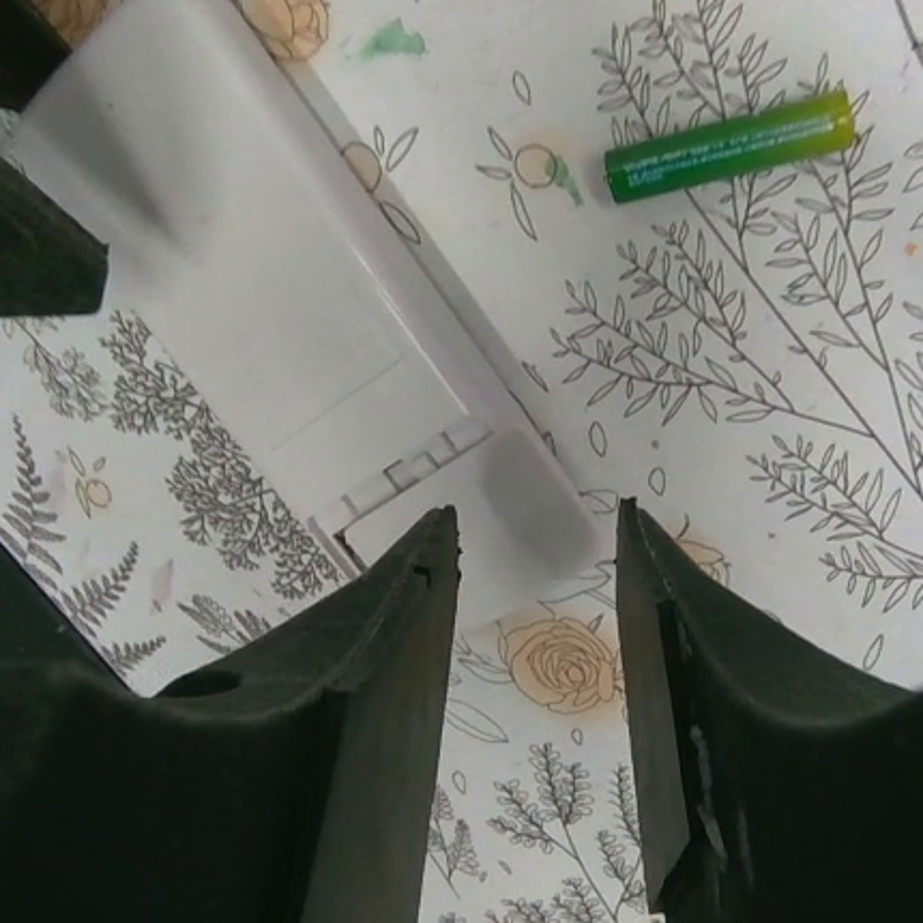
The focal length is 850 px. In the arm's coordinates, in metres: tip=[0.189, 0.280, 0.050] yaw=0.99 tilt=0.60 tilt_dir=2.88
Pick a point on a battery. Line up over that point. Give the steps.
Battery: at (803, 129)
Spot straight below the gripper: (562, 477)
Offset right in the picture ≈ 0.041 m
Offset up in the picture ≈ 0.067 m
Picture right, in the arm's axes = (cos(yaw), sin(yaw)) = (cos(0.99), sin(0.99)) = (0.549, 0.836)
Picture up, in the arm's axes = (-sin(yaw), cos(yaw)) = (-0.836, 0.549)
Move = offset right × picture right + offset up × picture up = 0.041 × (0.549, 0.836) + 0.067 × (-0.836, 0.549) = (-0.034, 0.071) m
Target = tip + move = (0.189, 0.280) + (-0.034, 0.071) = (0.155, 0.351) m
Distance to move = √((-0.034)² + 0.071²) = 0.079 m
Lined up already (within 0.02 m)? 0.079 ≥ 0.02, so no
